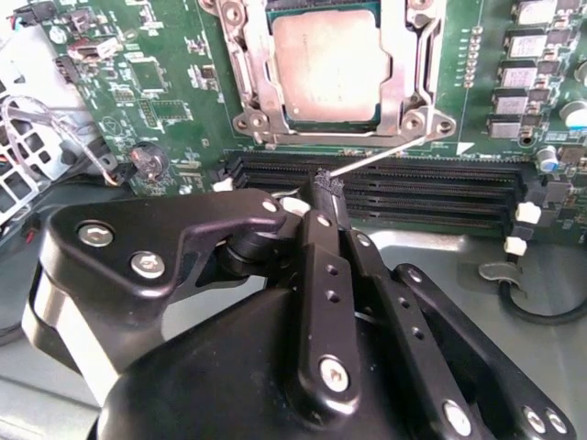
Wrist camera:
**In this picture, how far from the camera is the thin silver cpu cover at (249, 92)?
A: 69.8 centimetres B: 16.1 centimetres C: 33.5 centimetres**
B

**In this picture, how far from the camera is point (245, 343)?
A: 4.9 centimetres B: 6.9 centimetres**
B

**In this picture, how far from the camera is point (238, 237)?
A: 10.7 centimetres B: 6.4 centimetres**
A

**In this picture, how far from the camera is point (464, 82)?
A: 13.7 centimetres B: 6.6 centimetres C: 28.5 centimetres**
A

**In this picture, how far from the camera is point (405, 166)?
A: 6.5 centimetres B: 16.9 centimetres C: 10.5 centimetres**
B

